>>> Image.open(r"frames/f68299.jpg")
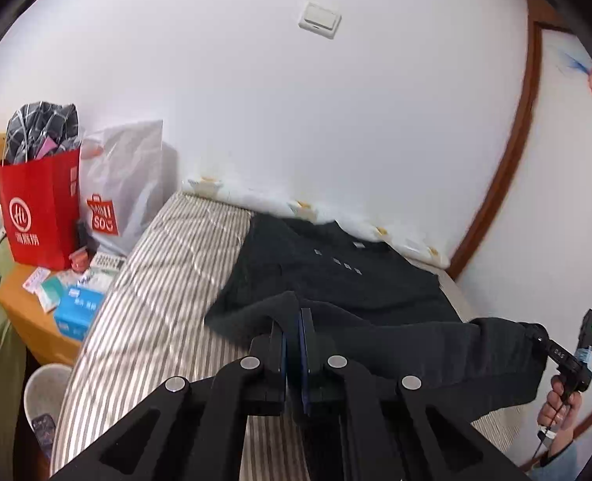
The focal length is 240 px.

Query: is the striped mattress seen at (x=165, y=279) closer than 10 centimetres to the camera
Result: No
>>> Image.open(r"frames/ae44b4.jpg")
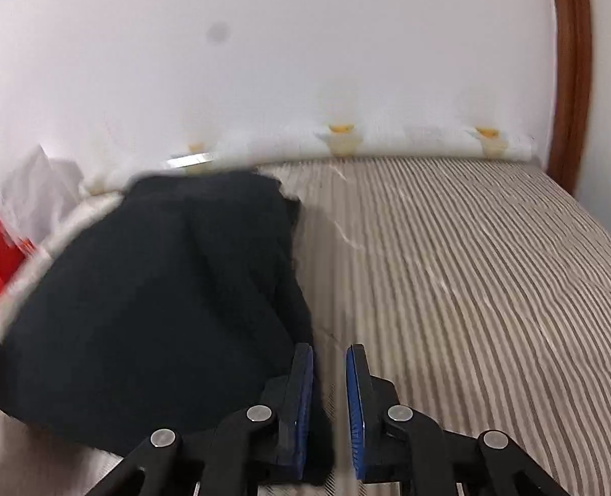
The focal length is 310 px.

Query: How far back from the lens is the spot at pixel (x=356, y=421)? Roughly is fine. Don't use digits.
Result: Eight centimetres
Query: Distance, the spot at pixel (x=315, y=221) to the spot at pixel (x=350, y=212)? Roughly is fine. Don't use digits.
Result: Four centimetres
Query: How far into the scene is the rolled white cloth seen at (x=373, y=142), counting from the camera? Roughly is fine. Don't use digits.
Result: Forty-seven centimetres
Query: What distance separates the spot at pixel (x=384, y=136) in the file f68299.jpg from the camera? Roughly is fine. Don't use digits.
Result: Fifty-six centimetres
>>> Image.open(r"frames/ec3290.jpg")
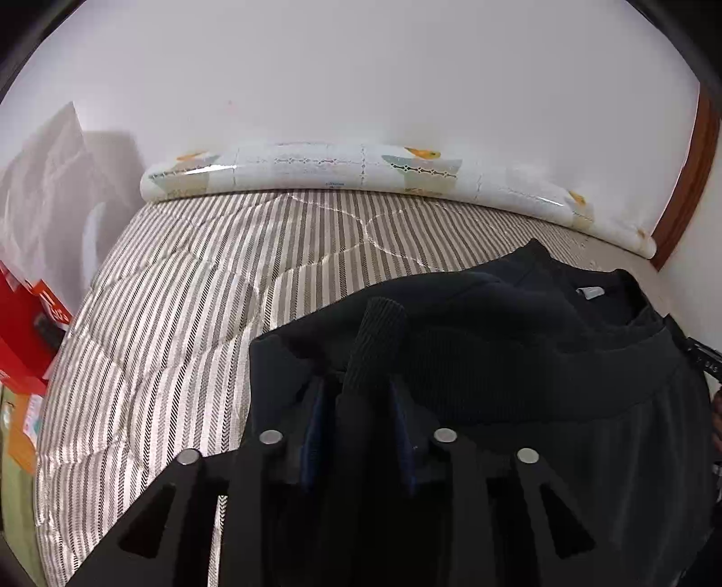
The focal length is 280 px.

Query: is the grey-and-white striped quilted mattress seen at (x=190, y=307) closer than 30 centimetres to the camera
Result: Yes
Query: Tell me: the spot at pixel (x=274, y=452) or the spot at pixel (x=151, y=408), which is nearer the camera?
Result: The spot at pixel (x=274, y=452)
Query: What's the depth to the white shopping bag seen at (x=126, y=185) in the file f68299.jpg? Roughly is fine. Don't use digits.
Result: Forty-one centimetres
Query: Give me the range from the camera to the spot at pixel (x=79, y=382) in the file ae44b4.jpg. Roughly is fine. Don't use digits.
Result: Thirteen centimetres
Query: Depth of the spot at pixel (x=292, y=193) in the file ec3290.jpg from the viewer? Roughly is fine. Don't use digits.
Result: Twenty-five centimetres
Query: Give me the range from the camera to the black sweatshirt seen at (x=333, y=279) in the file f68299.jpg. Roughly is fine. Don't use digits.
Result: Forty-one centimetres
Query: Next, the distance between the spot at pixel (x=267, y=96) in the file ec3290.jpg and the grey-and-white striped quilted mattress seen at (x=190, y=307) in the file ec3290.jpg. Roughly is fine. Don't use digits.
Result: Twenty-two centimetres
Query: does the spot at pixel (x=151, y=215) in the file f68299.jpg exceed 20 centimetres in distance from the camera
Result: Yes
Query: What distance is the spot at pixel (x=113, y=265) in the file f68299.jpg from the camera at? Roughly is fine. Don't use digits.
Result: Forty-three centimetres
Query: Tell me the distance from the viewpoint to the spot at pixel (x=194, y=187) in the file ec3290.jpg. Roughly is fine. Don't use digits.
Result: Twenty-two centimetres
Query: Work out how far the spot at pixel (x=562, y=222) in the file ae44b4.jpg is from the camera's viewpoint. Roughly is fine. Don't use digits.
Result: Thirty-one centimetres
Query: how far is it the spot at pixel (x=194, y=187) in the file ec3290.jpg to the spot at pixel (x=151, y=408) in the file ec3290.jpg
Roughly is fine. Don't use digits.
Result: Twenty-one centimetres
